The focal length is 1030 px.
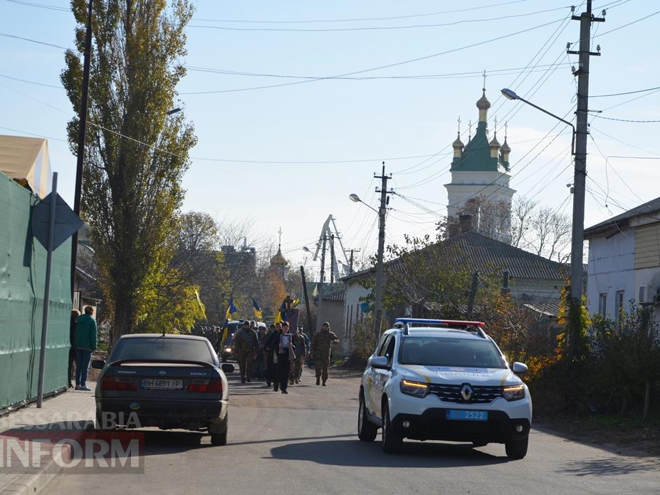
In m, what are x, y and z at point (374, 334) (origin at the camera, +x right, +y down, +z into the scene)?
(1.93, 3.80, 44.98)

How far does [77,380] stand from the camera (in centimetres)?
2157

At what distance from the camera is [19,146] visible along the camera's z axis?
22.8 m

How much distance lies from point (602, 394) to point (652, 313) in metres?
5.53

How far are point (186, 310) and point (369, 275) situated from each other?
1108 cm

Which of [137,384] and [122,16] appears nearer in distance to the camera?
[137,384]

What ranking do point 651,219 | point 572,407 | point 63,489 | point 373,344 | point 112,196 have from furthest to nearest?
point 373,344, point 112,196, point 651,219, point 572,407, point 63,489

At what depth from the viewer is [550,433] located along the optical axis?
1855cm

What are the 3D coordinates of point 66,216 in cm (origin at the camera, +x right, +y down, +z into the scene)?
(-396, -47, 1552)

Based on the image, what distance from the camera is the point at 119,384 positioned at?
42.0ft

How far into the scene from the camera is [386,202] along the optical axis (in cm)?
4809

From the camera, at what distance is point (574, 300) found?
22.7 m

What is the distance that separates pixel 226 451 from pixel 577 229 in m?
12.0

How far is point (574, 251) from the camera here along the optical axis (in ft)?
74.7

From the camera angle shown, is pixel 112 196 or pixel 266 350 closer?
pixel 266 350

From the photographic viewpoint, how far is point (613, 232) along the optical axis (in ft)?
96.9

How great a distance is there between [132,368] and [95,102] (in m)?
25.4

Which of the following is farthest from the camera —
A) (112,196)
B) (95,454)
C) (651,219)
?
(112,196)

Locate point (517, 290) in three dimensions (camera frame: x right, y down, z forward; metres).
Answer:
(10.39, 2.36, 56.73)

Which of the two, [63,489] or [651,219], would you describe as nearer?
[63,489]

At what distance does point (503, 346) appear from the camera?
93.0ft

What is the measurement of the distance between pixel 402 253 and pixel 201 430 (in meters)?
32.5

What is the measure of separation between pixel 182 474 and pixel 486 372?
182 inches
